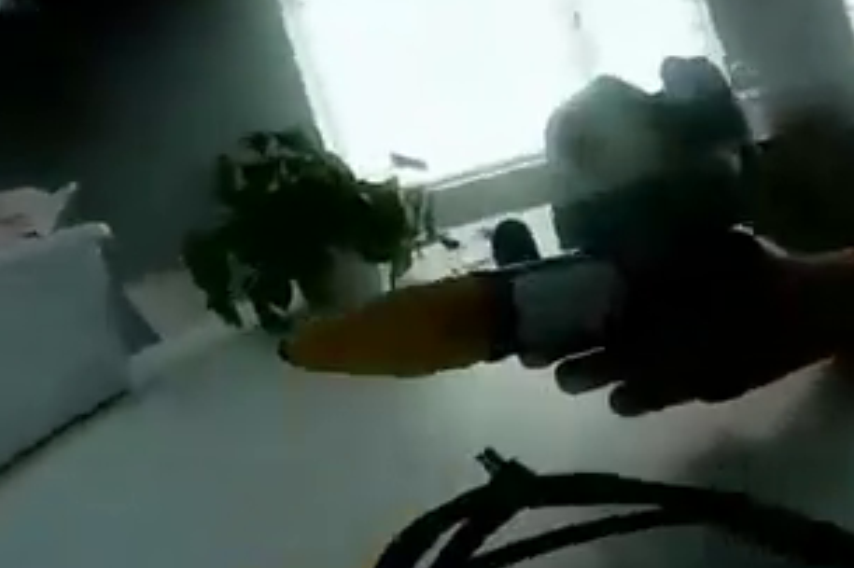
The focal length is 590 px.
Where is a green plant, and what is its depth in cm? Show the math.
Pixel: (298, 205)
Edges: (262, 323), (343, 164)
Apparent span = sqrt((343 - 262)^2 + (323 - 164)^2) = 178 px
Physical span: about 28.5 cm
Depth = focal length * physical span / apparent span = 590 * 28.5 / 178 = 94.5 cm
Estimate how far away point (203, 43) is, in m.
2.59
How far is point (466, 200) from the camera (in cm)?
245.8
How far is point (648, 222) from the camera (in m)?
0.19
